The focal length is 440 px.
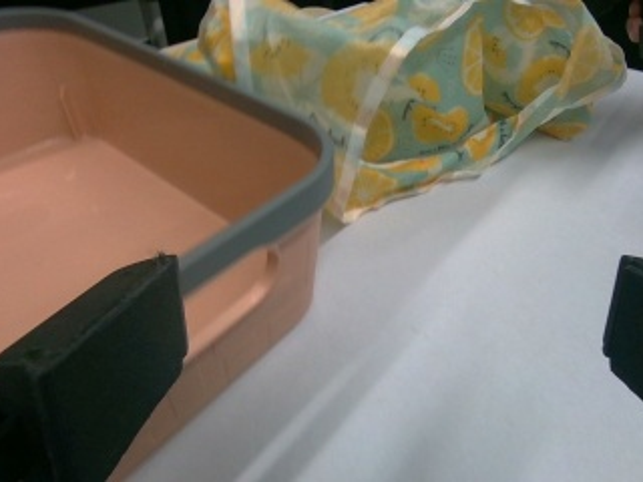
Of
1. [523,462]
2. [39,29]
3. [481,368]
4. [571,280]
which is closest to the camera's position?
[523,462]

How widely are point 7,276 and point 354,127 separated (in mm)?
208

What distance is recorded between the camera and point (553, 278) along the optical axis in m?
0.25

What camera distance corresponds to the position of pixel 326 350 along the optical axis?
0.21 metres

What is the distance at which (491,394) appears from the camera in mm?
197

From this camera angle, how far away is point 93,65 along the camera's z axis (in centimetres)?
29.1

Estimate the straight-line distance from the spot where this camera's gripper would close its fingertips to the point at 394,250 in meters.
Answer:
0.15

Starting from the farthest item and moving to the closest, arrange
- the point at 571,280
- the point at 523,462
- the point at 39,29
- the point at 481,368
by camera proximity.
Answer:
1. the point at 39,29
2. the point at 571,280
3. the point at 481,368
4. the point at 523,462

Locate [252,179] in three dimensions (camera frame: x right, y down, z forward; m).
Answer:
(-0.037, -0.033, 0.238)

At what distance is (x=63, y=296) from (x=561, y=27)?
36.6cm

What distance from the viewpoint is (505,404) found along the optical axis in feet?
0.63

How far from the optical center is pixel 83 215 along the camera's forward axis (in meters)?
0.28

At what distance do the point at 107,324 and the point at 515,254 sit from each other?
0.815 ft

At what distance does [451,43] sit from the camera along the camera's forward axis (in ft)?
0.96

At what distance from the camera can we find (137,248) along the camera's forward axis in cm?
26.2

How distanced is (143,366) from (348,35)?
9.19 inches

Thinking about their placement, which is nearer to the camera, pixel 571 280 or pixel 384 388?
pixel 384 388

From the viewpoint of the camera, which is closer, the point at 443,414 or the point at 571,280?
the point at 443,414

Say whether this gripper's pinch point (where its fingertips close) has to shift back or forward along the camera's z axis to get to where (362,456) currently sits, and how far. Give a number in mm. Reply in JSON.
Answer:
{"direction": "forward", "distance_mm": 66}

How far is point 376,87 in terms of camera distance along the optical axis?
25.1 centimetres

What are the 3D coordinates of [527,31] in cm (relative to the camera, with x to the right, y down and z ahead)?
(15.2, -15.5, 31.0)

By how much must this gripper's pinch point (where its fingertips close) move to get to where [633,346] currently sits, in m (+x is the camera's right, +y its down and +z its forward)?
(0.038, 0.012, -0.038)

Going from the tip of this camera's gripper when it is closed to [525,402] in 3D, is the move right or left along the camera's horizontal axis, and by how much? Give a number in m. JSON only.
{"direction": "right", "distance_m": 0.076}

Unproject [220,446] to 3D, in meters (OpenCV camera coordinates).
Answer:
(-0.041, 0.085, 0.182)

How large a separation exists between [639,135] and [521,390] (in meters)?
0.30

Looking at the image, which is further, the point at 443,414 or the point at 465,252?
the point at 465,252

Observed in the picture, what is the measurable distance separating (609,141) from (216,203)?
332mm
